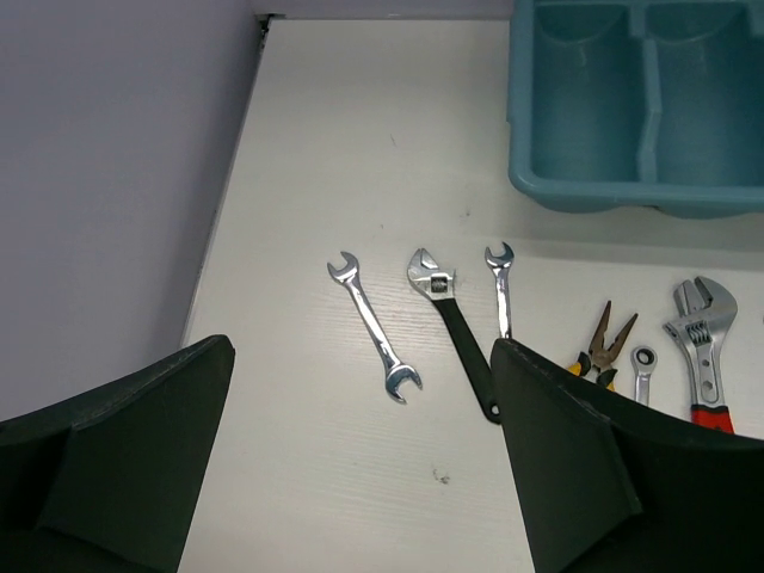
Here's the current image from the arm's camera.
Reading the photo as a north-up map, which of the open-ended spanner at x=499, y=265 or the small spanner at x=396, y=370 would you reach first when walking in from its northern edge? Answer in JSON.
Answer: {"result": "the open-ended spanner"}
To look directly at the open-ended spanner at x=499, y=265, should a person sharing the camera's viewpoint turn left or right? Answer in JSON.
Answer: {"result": "right"}
